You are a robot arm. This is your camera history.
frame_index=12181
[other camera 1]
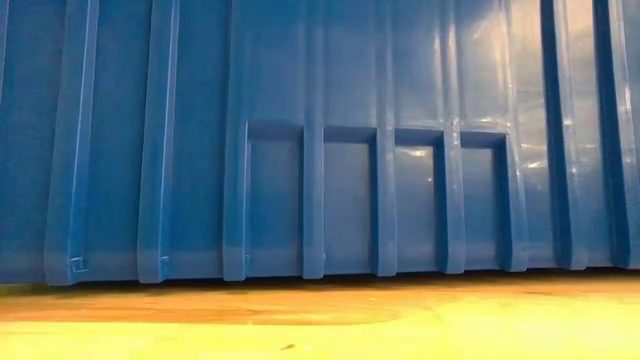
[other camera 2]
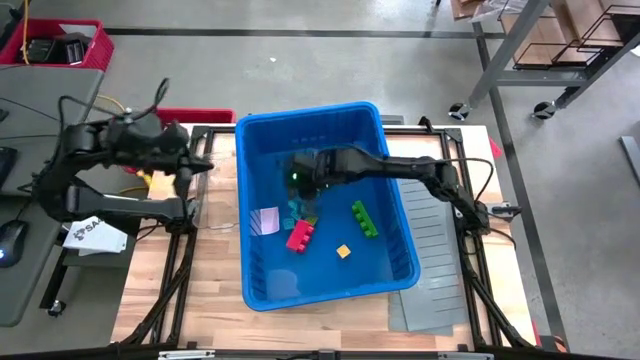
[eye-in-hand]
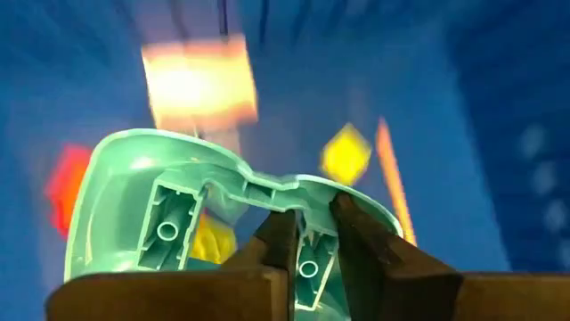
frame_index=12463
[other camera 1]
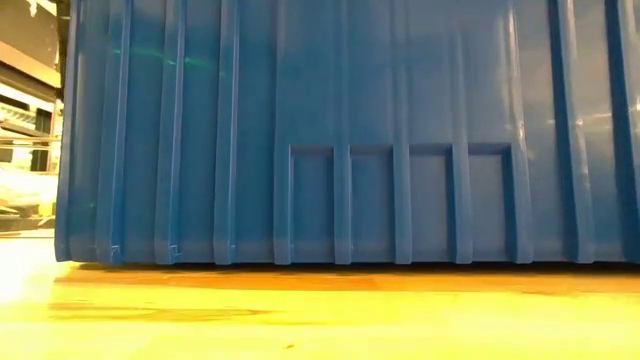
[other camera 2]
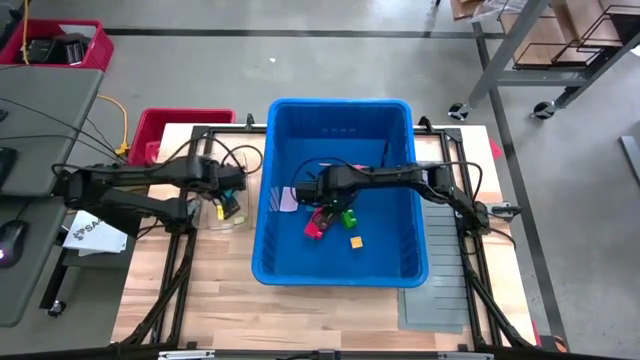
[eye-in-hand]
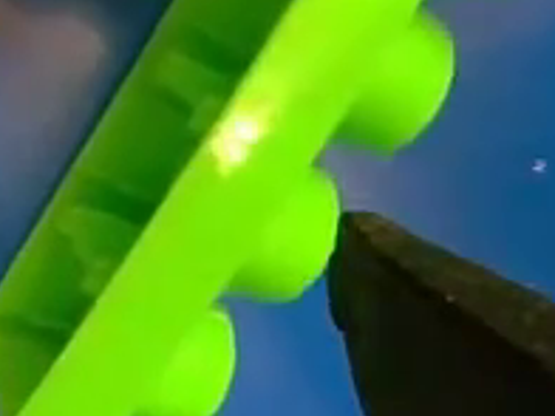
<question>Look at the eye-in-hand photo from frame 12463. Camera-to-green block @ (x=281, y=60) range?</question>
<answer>about 137 mm</answer>
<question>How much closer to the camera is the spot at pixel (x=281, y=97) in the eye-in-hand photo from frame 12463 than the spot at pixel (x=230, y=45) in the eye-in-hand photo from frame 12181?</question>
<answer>129 mm</answer>
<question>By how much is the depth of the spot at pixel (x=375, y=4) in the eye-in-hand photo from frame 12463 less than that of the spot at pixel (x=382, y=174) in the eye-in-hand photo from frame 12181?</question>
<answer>137 mm</answer>
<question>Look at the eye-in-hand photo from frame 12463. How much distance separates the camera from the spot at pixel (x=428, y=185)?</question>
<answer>about 193 mm</answer>
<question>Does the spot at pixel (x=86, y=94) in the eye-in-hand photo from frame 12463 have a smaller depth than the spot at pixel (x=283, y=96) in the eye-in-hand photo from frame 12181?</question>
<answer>yes</answer>
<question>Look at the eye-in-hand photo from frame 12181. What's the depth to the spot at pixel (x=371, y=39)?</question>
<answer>about 283 mm</answer>
